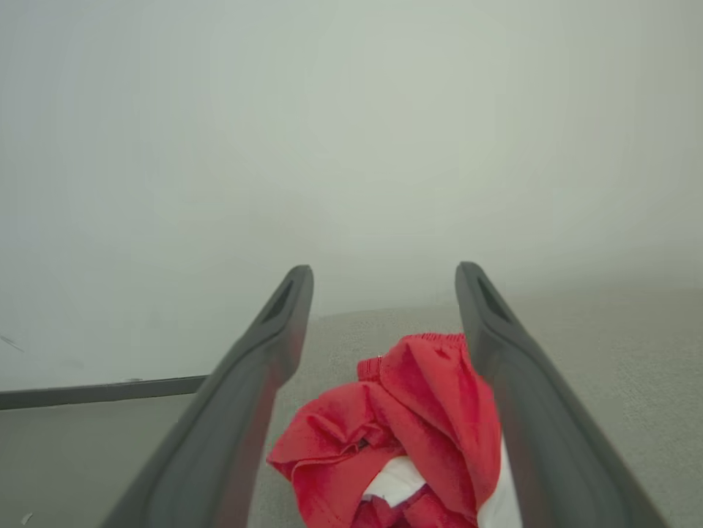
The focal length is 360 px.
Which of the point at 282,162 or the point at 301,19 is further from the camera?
the point at 282,162

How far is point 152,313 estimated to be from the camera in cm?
69.6

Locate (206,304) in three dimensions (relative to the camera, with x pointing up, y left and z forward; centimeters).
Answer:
(-7.6, 26.9, 69.1)

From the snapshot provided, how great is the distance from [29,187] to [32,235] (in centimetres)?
8.8

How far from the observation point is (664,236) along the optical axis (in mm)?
646

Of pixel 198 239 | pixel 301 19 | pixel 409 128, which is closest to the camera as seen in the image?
pixel 301 19

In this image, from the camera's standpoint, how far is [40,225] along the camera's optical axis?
585 mm

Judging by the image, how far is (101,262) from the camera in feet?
2.064

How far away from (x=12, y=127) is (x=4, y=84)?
0.189 feet

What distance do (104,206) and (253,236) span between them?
0.228 metres

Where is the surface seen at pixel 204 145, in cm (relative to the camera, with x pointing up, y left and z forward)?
(17.0, 21.0, 52.8)

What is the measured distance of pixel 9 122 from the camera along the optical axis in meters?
0.500

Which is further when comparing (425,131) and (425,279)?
(425,279)

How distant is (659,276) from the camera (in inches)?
27.25

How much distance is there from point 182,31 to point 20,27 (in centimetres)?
19.9

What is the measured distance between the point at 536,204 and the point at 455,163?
167 millimetres

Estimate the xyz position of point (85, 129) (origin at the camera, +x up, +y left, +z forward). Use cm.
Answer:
(18.7, 37.0, 50.9)

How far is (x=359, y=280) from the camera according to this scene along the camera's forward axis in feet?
2.165

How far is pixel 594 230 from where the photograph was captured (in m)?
0.631

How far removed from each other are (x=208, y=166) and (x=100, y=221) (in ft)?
0.676

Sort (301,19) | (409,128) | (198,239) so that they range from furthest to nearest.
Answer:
(198,239) > (409,128) > (301,19)

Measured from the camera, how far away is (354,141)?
53.1 cm
